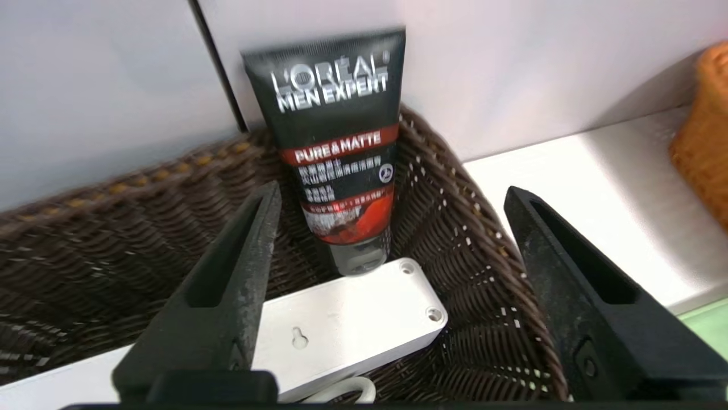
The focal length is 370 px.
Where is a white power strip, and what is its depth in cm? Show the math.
Pixel: (347, 325)
Edge pixels: (326, 283), (363, 372)
Span in the image = √((363 - 326)² + (372 - 283)²) = 96 px
Real span ≈ 5.3 cm
Distance from the camera = focal length · real span / span in the image = 370 · 5.3 / 96 = 20.4 cm
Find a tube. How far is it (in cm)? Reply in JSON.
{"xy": [327, 81], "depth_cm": 15.9}
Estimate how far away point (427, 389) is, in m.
0.23
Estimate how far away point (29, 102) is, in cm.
15.8
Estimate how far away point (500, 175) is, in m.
0.32
